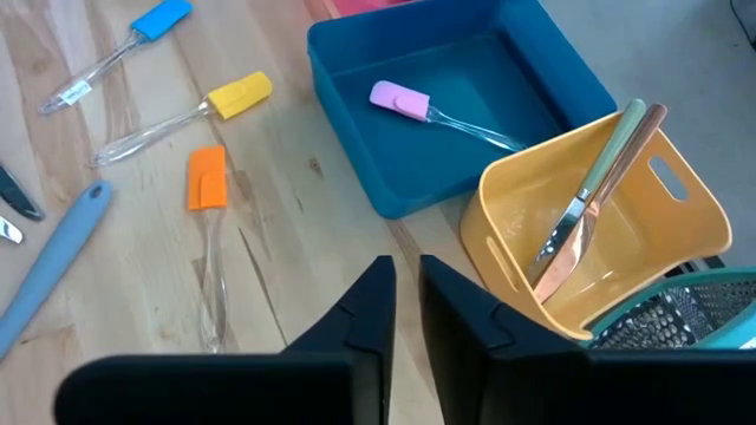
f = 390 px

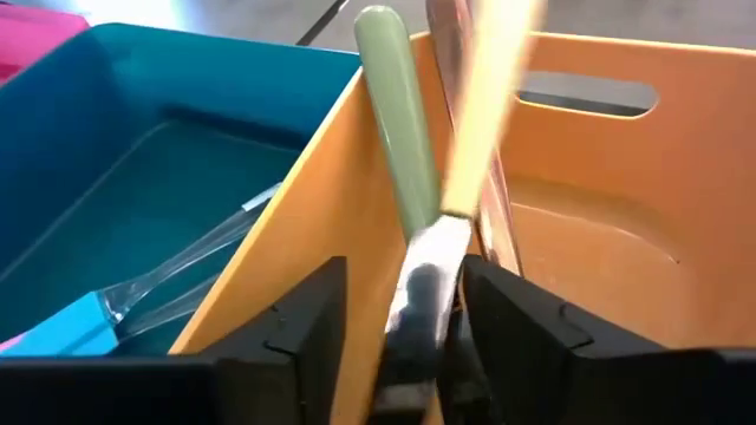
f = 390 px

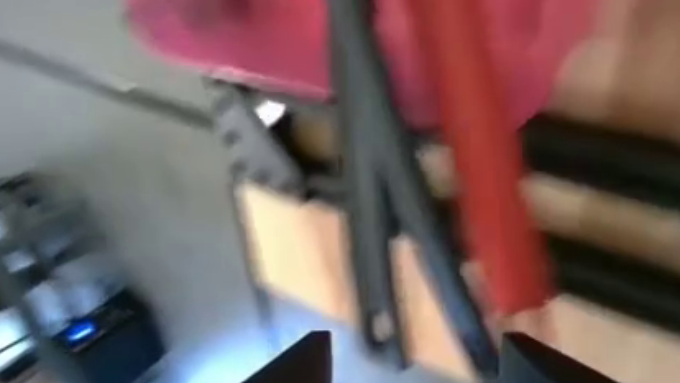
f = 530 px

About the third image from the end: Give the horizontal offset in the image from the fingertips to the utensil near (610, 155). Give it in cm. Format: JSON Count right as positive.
{"right_cm": 19.4}
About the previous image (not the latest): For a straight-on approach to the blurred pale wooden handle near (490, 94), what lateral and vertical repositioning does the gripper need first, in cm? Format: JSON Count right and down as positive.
{"right_cm": 2.1, "down_cm": -4.8}
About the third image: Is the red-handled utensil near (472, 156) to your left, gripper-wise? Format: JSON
{"estimate": false}
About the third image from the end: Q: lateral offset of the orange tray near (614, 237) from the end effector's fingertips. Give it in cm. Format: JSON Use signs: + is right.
{"right_cm": 22.8}
